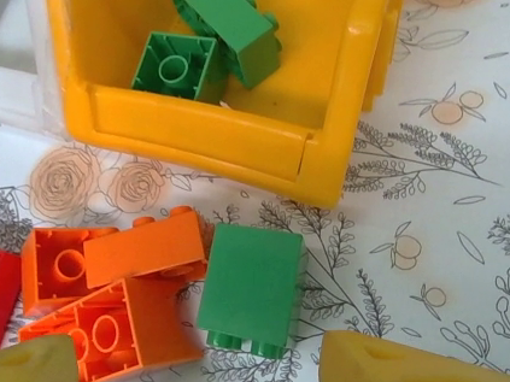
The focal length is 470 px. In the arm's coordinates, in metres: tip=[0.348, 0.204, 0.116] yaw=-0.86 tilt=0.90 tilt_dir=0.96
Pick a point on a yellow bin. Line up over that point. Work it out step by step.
Yellow bin: at (201, 128)
Going straight down, the gripper lands at: (274, 370)
Gap right in the picture ~ -0.013 m
Gap up in the picture ~ 0.084 m
Picture right, in the arm's axes = (cos(yaw), sin(yaw)) = (cos(-0.86), sin(-0.86)) = (0.652, -0.758)
Picture up, in the arm's axes = (-sin(yaw), cos(yaw)) = (0.758, 0.652)
Move = gap right * picture right + gap up * picture up = -0.013 * (0.652, -0.758) + 0.084 * (0.758, 0.652) = (0.055, 0.065) m
Target = tip + move = (0.348, 0.204) + (0.055, 0.065) = (0.403, 0.269) m
Distance to move = sqrt(0.055**2 + 0.065**2) = 0.085 m
Lined up already (within 0.02 m)? 0.085 >= 0.02, so no
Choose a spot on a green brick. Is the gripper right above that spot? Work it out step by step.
Green brick: at (251, 288)
Going straight down, the gripper lands at: (274, 370)
Gap right in the picture ~ -0.001 m
Gap up in the picture ~ 0.025 m
Picture right, in the arm's axes = (cos(yaw), sin(yaw)) = (cos(-0.86), sin(-0.86)) = (0.652, -0.758)
Picture up, in the arm's axes = (-sin(yaw), cos(yaw)) = (0.758, 0.652)
Move = gap right * picture right + gap up * picture up = -0.001 * (0.652, -0.758) + 0.025 * (0.758, 0.652) = (0.018, 0.017) m
Target = tip + move = (0.348, 0.204) + (0.018, 0.017) = (0.366, 0.221) m
Distance to move = sqrt(0.018**2 + 0.017**2) = 0.025 m
Lined up (within 0.02 m)? 0.025 >= 0.02, so no
